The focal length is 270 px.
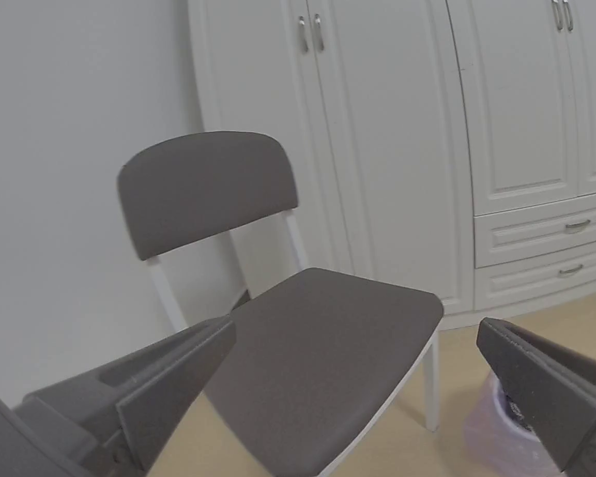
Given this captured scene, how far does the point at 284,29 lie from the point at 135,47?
536mm

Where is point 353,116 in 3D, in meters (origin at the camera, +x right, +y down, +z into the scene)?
(0.147, -0.337, 0.679)

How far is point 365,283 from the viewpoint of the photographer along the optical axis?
56.1cm

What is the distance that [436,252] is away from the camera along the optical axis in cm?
77.5

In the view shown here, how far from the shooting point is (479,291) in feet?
2.595

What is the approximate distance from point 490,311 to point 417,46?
3.059ft

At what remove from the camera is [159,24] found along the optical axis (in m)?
0.787

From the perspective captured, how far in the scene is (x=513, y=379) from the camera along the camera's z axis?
5.9 cm

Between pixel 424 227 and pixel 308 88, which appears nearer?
pixel 308 88

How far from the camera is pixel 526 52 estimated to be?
46.1cm

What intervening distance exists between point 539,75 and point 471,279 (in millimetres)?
693

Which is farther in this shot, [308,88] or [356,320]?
[308,88]

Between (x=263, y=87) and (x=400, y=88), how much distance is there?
397 millimetres

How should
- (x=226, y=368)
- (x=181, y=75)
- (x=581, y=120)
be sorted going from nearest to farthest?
(x=226, y=368) < (x=581, y=120) < (x=181, y=75)

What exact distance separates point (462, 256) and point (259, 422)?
741mm

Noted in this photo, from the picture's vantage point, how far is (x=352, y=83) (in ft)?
2.109

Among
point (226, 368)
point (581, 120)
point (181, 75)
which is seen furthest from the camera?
point (181, 75)

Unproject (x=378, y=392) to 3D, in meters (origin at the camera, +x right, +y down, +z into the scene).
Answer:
(0.095, 0.202, 0.317)

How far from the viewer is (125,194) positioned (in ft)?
1.441

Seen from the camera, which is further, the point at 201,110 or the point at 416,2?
the point at 201,110

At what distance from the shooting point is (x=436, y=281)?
0.814 meters

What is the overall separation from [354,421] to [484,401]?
34.7cm

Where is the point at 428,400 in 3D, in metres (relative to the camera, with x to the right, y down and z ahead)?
(0.282, 0.394, 0.541)
